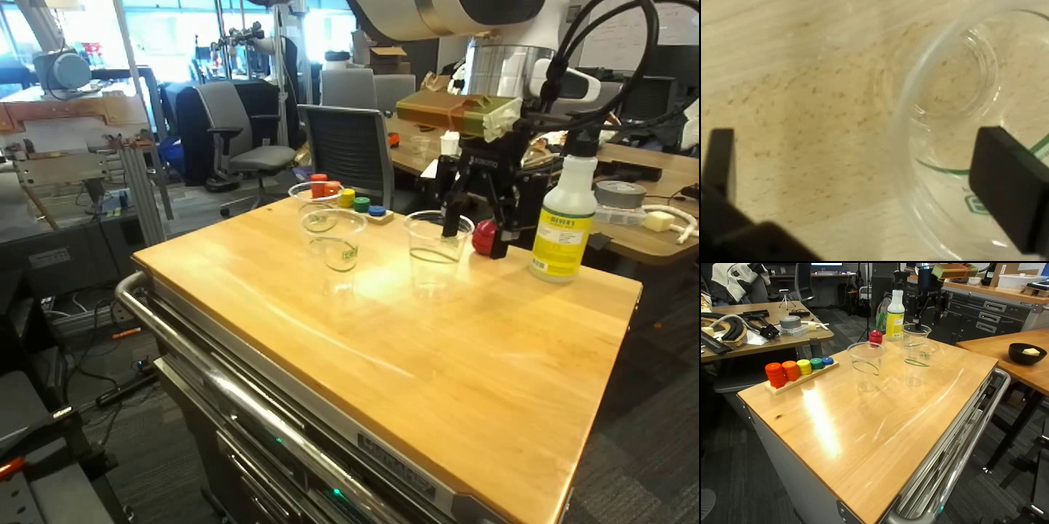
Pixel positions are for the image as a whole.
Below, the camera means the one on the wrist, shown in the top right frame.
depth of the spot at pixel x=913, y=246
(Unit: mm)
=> 284 millimetres
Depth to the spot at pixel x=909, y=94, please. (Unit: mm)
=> 258 millimetres
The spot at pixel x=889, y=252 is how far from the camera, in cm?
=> 28.3 centimetres
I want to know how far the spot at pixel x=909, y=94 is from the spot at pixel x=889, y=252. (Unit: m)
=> 0.090 metres
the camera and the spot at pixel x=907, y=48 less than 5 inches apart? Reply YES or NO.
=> NO
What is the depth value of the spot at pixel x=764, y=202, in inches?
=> 10.3 inches
